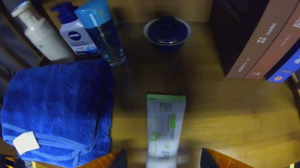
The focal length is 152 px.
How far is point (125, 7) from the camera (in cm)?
25.7
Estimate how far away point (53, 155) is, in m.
0.143
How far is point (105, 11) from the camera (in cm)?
14.8
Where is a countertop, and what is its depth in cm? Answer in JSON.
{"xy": [235, 113], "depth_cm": 21.0}
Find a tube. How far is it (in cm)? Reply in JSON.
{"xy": [164, 136], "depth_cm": 17.9}
